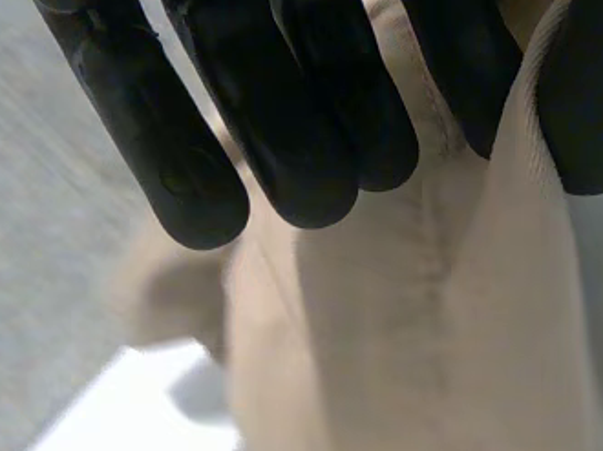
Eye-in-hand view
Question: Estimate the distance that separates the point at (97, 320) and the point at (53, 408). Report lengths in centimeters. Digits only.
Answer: 7.9

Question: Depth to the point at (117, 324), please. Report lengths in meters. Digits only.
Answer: 0.647

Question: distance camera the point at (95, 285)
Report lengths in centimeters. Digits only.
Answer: 64.2

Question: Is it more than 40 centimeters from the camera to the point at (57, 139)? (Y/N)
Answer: Y

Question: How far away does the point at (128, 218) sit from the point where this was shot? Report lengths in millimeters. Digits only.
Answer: 655

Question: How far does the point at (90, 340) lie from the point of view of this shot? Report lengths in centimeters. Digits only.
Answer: 63.8

